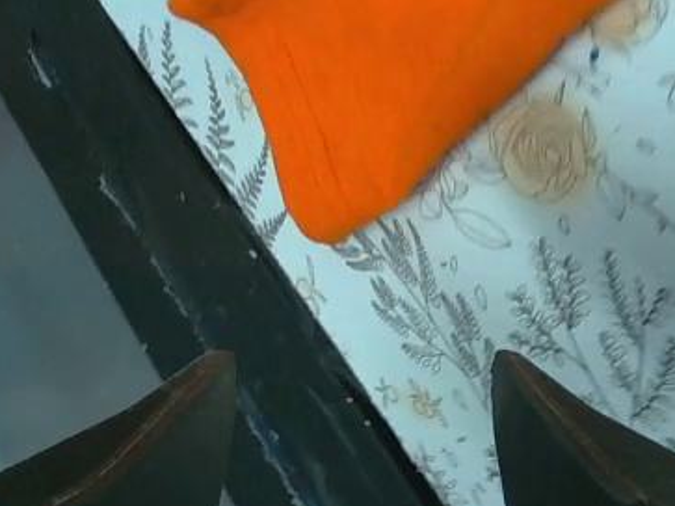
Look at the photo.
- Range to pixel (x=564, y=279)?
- approximately 0.193 m
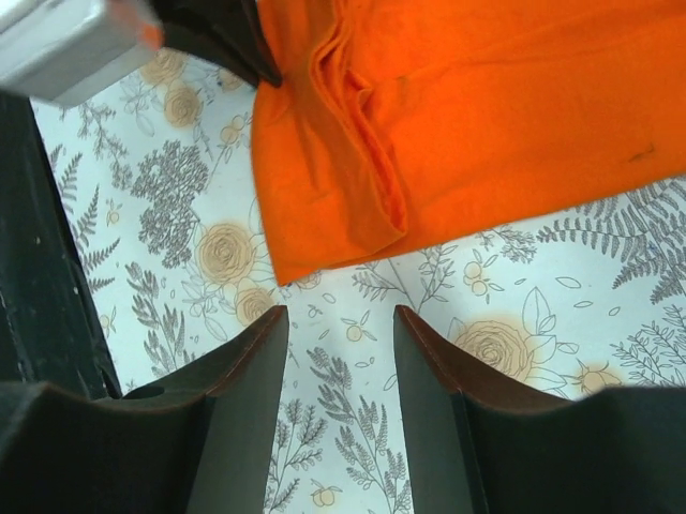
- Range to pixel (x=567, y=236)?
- approximately 0.224 m
